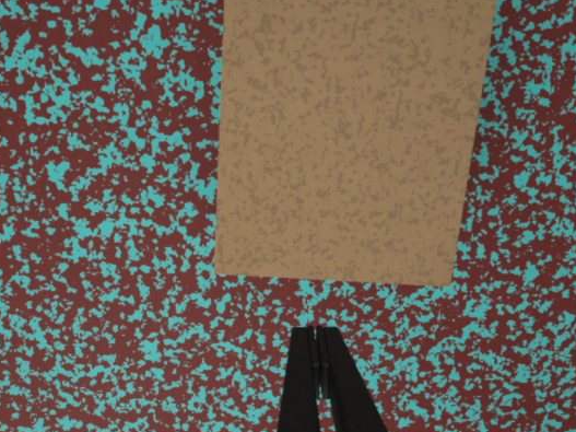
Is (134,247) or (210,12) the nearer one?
(210,12)

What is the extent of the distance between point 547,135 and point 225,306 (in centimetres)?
28.9

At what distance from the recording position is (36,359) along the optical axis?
1.219 feet

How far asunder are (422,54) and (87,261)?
291 millimetres

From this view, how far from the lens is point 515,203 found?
35.9 cm

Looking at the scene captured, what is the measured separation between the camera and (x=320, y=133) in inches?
10.10

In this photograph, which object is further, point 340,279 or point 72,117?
point 72,117

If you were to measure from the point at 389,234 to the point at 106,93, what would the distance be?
0.750 ft

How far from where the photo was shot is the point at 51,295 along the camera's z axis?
0.36m

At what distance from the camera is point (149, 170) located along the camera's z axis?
33.7 cm

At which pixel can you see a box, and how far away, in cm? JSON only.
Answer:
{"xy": [348, 113], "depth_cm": 25.4}

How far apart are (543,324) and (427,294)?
10.5 cm

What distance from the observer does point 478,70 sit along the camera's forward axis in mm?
252

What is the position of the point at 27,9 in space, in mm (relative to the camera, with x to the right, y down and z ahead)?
(-187, -148, 305)

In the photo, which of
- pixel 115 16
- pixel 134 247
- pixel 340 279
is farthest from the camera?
pixel 134 247

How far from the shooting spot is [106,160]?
33.4 centimetres

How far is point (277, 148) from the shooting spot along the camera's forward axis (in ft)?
0.84

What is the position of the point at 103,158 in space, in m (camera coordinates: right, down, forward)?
(-0.143, -0.045, 0.333)
